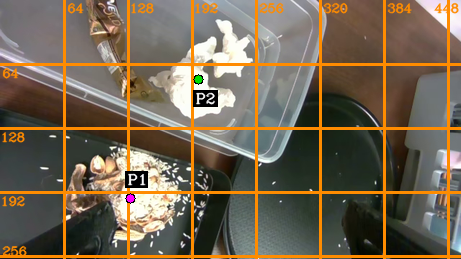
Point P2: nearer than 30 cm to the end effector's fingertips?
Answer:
yes
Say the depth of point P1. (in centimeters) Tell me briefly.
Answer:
Looks like 26.6 cm.
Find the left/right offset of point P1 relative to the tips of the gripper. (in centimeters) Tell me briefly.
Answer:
Approximately 11.5 cm to the left.
